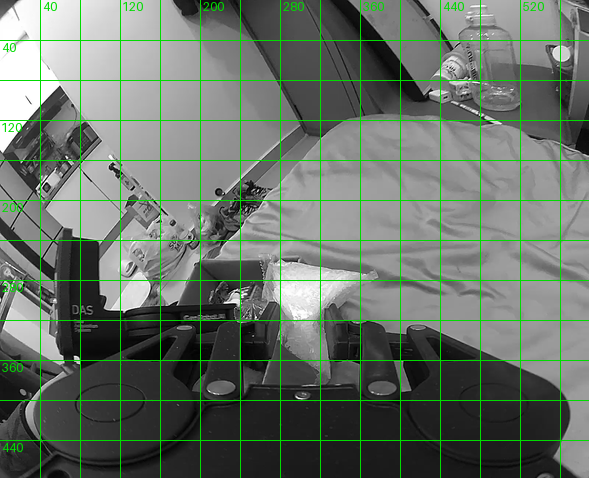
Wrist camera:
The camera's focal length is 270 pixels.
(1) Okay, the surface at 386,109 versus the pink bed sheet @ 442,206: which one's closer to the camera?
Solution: The pink bed sheet @ 442,206
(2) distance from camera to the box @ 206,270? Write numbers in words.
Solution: Thirty-two centimetres
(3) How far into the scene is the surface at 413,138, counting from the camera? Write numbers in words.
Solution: Forty centimetres
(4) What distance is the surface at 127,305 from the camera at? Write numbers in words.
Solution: One hundred thirty centimetres
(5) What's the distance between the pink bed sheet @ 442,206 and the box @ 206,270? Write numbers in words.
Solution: Thirty centimetres
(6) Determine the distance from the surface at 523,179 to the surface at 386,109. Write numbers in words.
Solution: Thirty-seven centimetres
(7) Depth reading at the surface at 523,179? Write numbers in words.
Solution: Twenty-six centimetres
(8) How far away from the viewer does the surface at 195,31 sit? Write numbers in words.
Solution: Ninety-five centimetres
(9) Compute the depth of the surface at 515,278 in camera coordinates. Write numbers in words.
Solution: Twenty-one centimetres
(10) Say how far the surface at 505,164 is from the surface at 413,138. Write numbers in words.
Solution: Sixteen centimetres
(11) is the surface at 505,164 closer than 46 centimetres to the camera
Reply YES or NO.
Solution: YES
